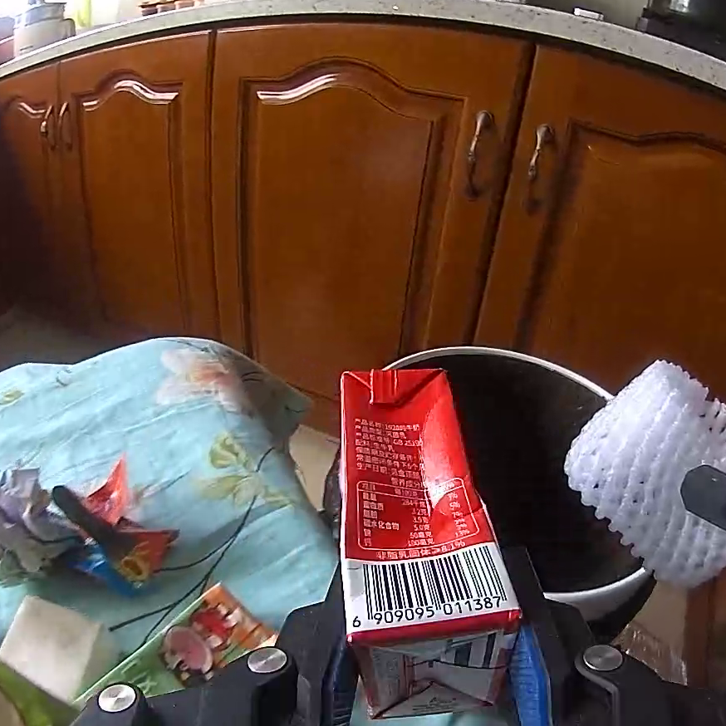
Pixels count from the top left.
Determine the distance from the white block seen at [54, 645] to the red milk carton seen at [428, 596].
Roughly 0.175 m.
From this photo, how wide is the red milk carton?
Roughly 0.032 m.
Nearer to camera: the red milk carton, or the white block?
The red milk carton.
